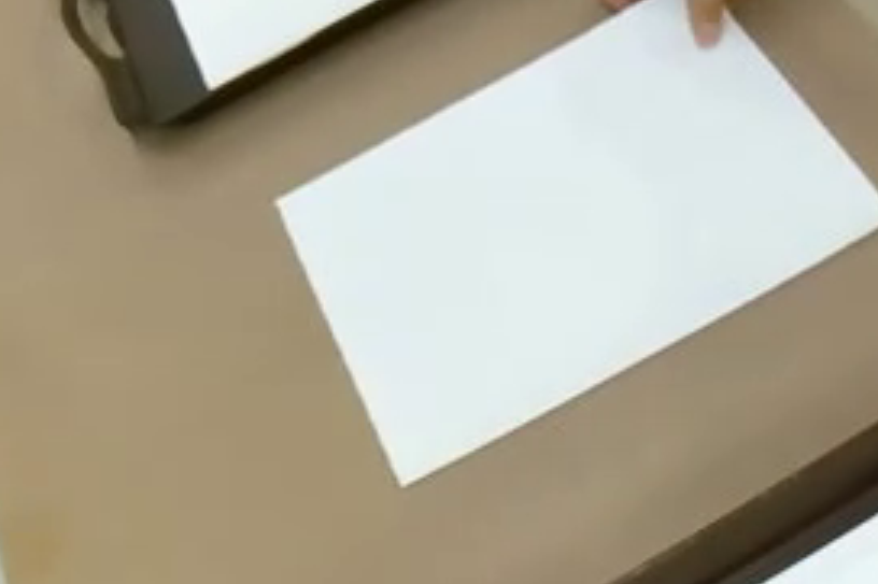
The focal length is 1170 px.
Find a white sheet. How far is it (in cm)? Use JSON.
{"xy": [643, 182], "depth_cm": 63.9}
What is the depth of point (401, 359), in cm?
61.9
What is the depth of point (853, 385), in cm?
55.8
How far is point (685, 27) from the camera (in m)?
0.686
